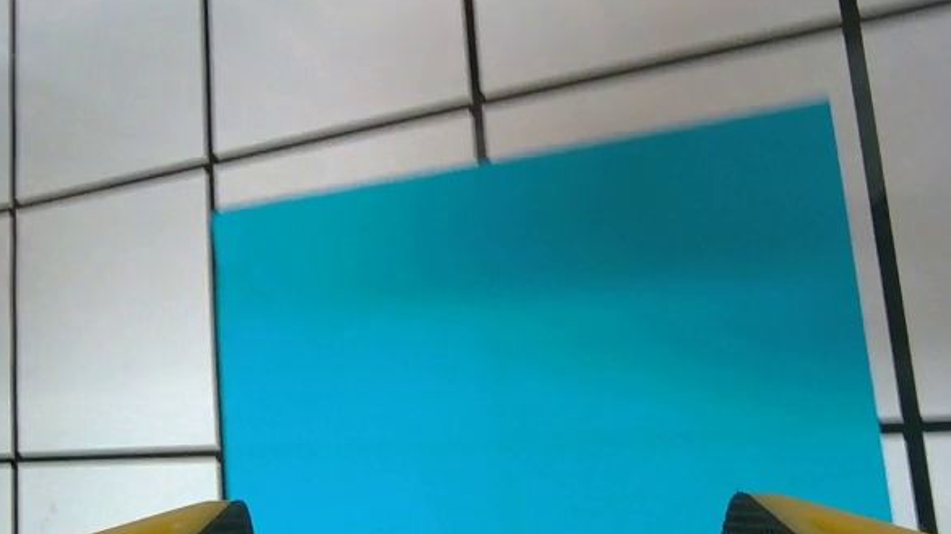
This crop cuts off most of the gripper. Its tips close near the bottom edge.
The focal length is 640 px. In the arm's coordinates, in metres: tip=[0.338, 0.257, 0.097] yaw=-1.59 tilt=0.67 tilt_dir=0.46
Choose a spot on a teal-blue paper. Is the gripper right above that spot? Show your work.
Teal-blue paper: at (508, 380)
Going straight down, the gripper lands at: (595, 456)
Error right in the image: about -0.024 m
Error up in the image: about 0.021 m
Image right, in the arm's axes = (cos(yaw), sin(yaw)) = (cos(-1.59), sin(-1.59)) = (-0.019, -1.000)
Image up, in the arm's axes = (-sin(yaw), cos(yaw)) = (1.000, -0.019)
Move = error right * image right + error up * image up = -0.024 * (-0.019, -1.000) + 0.021 * (1.000, -0.019) = (0.021, 0.024) m
Goal = tip + move = (0.338, 0.257) + (0.021, 0.024) = (0.359, 0.281) m
Length of the move = sqrt(0.021^2 + 0.024^2) = 0.032 m
Lined up (within 0.02 m)? 0.032 >= 0.02, so no
